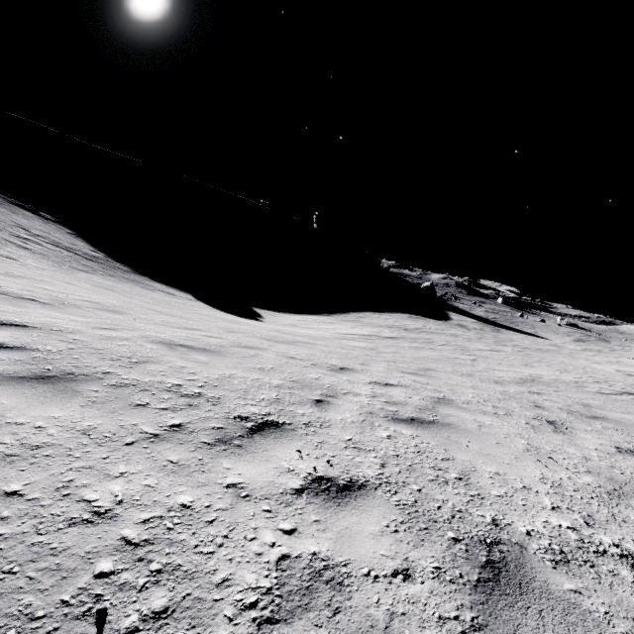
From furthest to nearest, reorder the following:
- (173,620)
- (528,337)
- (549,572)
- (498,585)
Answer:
(528,337)
(549,572)
(498,585)
(173,620)

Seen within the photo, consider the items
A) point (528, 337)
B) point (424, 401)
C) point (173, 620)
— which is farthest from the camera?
point (528, 337)

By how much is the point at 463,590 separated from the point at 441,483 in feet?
3.79

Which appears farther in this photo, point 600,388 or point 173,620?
point 600,388

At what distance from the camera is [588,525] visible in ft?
9.12

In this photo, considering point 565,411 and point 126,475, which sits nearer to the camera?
point 126,475

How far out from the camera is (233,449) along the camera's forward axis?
271cm

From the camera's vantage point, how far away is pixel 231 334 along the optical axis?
9.09 m

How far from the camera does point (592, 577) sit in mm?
2150

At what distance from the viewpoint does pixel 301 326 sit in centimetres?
2411

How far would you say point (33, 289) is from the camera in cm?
821

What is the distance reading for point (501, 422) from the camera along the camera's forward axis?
5.36 m

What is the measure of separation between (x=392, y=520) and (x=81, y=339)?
4.78 metres

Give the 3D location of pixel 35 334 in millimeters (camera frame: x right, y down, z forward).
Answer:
(-3876, 238, 4359)

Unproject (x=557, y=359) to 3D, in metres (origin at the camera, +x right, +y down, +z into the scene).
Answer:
(17.78, 3.12, 23.47)

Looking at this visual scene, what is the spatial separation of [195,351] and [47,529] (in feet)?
13.4

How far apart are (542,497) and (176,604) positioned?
10.9 feet

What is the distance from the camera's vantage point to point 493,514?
262 centimetres

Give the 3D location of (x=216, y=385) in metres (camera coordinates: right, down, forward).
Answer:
(-1.31, 0.89, 4.12)

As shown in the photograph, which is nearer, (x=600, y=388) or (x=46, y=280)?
(x=46, y=280)

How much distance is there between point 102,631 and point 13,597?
39 centimetres

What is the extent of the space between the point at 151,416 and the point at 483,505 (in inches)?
120

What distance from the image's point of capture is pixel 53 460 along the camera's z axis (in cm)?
205
